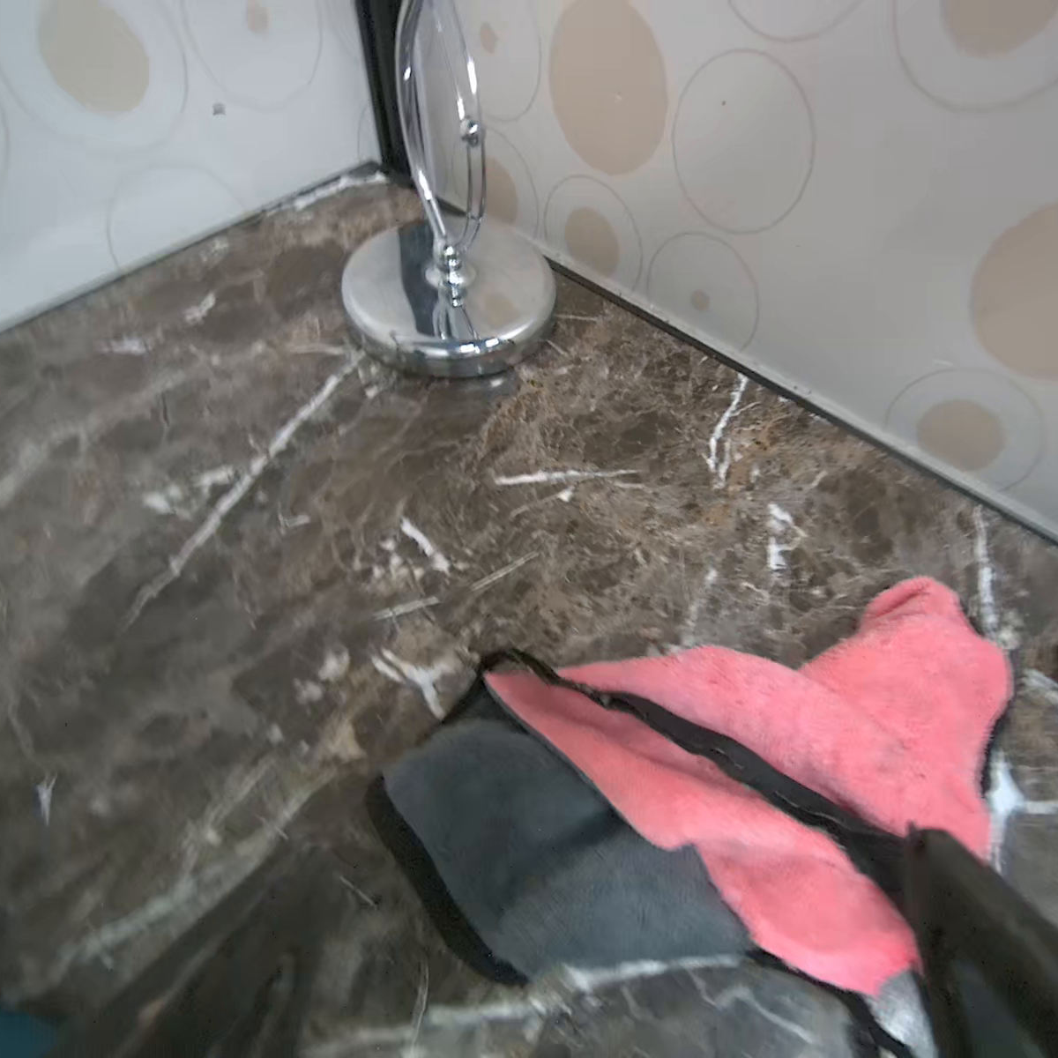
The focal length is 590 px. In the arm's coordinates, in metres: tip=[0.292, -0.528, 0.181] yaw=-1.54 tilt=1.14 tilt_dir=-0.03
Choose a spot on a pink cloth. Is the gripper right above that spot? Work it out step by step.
Pink cloth: at (877, 721)
Spot straight below the gripper: (565, 943)
Error right in the image ≈ 0.124 m
Error up in the image ≈ 0.071 m
Image right, in the arm's axes = (cos(yaw), sin(yaw)) = (cos(-1.54), sin(-1.54)) = (0.031, -1.000)
Image up, in the arm's axes = (-sin(yaw), cos(yaw)) = (1.000, 0.031)
Move = error right × image right + error up × image up = 0.124 × (0.031, -1.000) + 0.071 × (1.000, 0.031) = (0.075, -0.122) m
Target = tip + move = (0.292, -0.528) + (0.075, -0.122) = (0.367, -0.650) m
Length of the move = √(0.075² + (-0.122)²) = 0.143 m
Lined up (within 0.02 m)? 0.143 ≥ 0.02, so no
